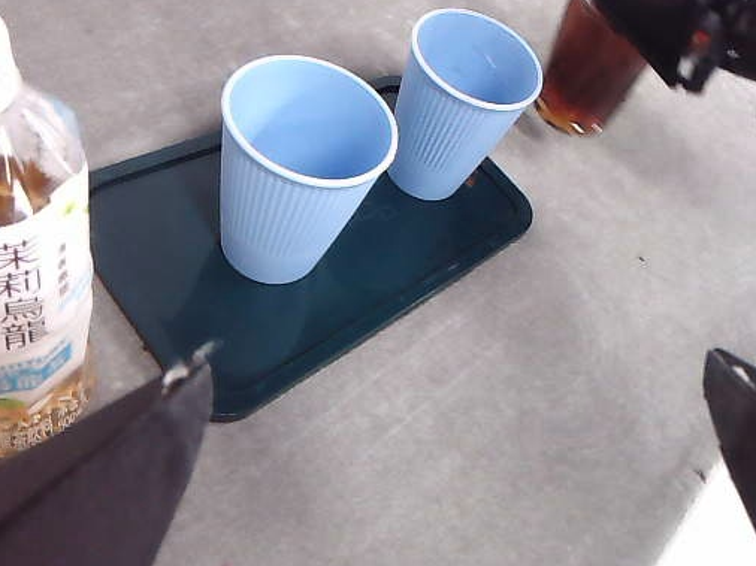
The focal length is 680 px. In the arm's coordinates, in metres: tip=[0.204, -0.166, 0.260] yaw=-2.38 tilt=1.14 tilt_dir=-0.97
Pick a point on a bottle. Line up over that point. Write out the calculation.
Bottle: at (32, 265)
Where the gripper would land: below the picture
Gap right in the picture ≈ -0.103 m
Gap up in the picture ≈ 0.059 m
Picture right, in the arm's axes = (cos(yaw), sin(yaw)) = (cos(-2.38), sin(-2.38)) = (-0.724, -0.690)
Picture up, in the arm's axes = (-sin(yaw), cos(yaw)) = (0.690, -0.724)
Move = gap right × picture right + gap up × picture up = -0.103 × (-0.724, -0.690) + 0.059 × (0.690, -0.724) = (0.115, 0.028) m
Target = tip + move = (0.204, -0.166) + (0.115, 0.028) = (0.319, -0.138) m
Distance to move = √(0.115² + 0.028²) = 0.118 m
Lined up before the move (within 0.02 m)? 0.118 ≥ 0.02, so no
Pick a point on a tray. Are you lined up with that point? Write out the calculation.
Tray: at (404, 247)
Where the gripper would land: below the picture
Gap right in the picture ≈ 0.037 m
Gap up in the picture ≈ 0.219 m
Picture right, in the arm's axes = (cos(yaw), sin(yaw)) = (cos(-2.38), sin(-2.38)) = (-0.724, -0.690)
Picture up, in the arm's axes = (-sin(yaw), cos(yaw)) = (0.690, -0.724)
Move = gap right × picture right + gap up × picture up = 0.037 × (-0.724, -0.690) + 0.219 × (0.690, -0.724) = (0.124, -0.184) m
Target = tip + move = (0.204, -0.166) + (0.124, -0.184) = (0.328, -0.350) m
Distance to move = √(0.124² + (-0.184)²) = 0.222 m
Lined up (within 0.02 m)? 0.222 ≥ 0.02, so no
